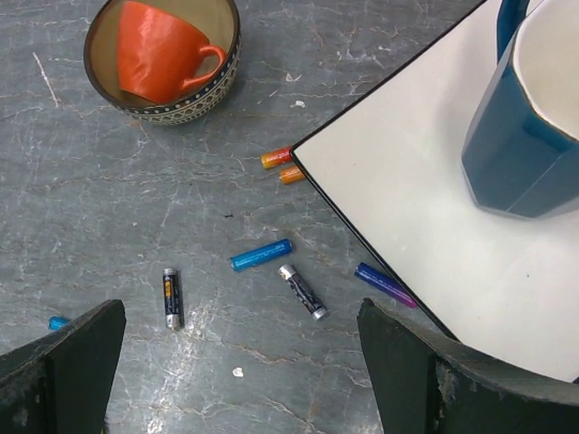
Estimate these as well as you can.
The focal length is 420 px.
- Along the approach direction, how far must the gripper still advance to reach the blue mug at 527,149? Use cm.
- 6.9 cm from the fingertips.
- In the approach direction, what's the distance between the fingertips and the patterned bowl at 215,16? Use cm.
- 23.7 cm more.
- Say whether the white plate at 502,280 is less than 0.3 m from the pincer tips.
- Yes
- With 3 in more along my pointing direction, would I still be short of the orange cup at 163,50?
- Yes
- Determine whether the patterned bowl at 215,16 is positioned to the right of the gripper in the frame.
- No
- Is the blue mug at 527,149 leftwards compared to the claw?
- No
